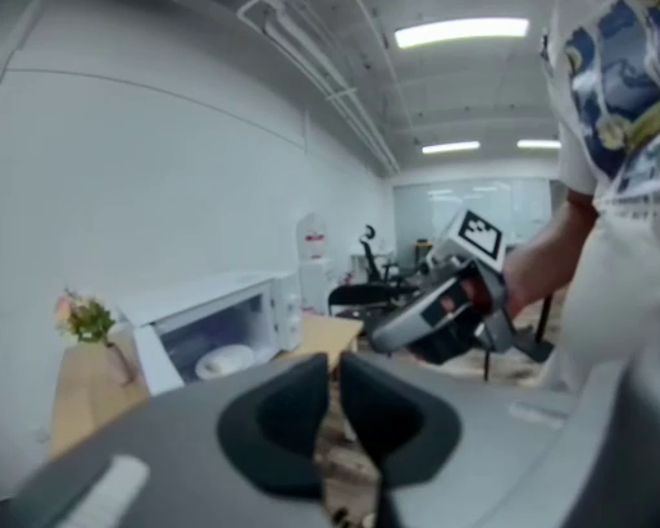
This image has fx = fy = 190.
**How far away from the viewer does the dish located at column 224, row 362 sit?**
43 centimeters.

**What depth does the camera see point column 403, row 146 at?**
481 centimeters.

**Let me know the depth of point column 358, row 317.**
150 centimeters.

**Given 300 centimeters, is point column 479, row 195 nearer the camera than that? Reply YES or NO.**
NO.

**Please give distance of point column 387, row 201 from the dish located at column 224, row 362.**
549 centimeters.

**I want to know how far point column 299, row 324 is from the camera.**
60 centimeters.

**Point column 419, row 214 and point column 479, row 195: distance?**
170 centimeters.

